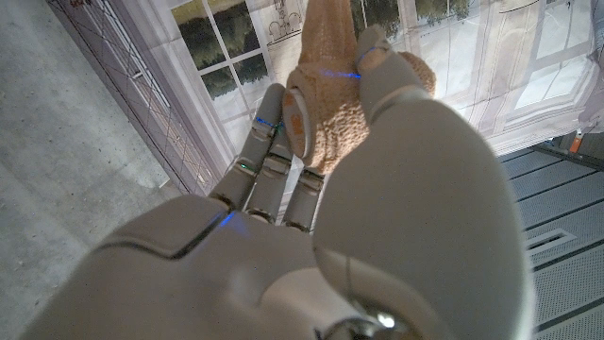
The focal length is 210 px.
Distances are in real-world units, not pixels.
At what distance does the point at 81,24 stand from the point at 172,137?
0.26m

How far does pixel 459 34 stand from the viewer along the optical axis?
20.68 inches

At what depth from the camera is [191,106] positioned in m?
0.56

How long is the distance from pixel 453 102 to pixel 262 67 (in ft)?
1.80

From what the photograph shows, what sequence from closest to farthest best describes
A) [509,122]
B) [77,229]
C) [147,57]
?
[77,229]
[147,57]
[509,122]

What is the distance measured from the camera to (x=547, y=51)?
585 mm

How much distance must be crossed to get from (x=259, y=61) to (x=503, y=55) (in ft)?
2.17

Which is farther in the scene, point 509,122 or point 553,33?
point 509,122

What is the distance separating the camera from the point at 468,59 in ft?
1.83

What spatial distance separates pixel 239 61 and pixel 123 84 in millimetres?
272

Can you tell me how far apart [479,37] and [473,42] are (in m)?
0.02

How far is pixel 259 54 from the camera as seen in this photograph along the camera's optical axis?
53.4cm

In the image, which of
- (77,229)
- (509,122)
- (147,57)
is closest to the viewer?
(77,229)

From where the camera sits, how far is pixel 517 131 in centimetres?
72.8

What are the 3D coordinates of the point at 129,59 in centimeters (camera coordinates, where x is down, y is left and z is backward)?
(-24.9, 40.0, -47.7)

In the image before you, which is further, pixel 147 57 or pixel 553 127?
pixel 553 127

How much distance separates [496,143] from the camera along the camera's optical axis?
2.426 feet

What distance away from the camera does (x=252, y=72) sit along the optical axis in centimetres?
55.1

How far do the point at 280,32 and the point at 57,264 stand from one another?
632 mm

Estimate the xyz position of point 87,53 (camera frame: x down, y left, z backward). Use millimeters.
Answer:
(-251, 478, -458)

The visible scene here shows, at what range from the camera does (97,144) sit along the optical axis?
1.786ft

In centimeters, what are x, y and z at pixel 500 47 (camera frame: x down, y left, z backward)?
(-32.1, -52.1, -56.0)

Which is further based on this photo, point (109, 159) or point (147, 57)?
point (109, 159)
